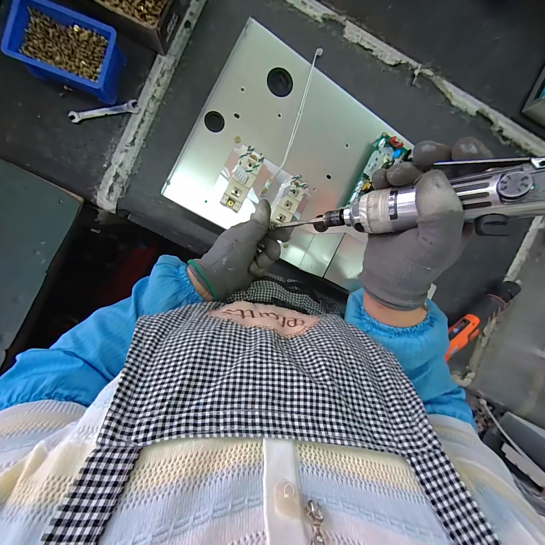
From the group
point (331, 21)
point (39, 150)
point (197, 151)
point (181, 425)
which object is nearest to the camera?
point (181, 425)

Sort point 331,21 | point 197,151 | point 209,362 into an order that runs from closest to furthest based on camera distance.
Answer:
point 209,362, point 197,151, point 331,21

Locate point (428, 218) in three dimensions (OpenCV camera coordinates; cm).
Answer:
(12.0, -4.2, 19.5)

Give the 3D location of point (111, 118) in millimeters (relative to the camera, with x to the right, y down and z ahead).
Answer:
(-294, -282, 463)

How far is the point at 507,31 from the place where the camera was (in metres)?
0.555

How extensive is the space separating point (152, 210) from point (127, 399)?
1.290 ft

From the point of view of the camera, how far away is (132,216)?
483 millimetres

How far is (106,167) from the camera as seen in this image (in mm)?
465

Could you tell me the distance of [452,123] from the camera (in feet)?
1.790

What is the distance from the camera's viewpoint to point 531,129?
57.5 centimetres

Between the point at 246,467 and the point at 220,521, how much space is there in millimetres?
26

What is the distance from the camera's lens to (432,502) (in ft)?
0.501

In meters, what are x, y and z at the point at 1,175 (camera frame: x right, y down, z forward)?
(-0.478, -0.172, 0.446)

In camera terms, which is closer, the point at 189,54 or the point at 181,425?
the point at 181,425

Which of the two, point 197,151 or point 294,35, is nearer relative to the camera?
point 197,151

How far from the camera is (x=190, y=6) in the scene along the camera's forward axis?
47.3 cm

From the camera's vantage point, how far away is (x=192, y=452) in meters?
0.143

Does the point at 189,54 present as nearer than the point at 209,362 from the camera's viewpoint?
No

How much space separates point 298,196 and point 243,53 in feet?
0.781

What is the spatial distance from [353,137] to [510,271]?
48.2 cm

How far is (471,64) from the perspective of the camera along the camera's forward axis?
548mm

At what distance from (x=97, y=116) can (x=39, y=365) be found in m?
0.438

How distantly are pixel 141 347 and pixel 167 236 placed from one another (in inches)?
13.54
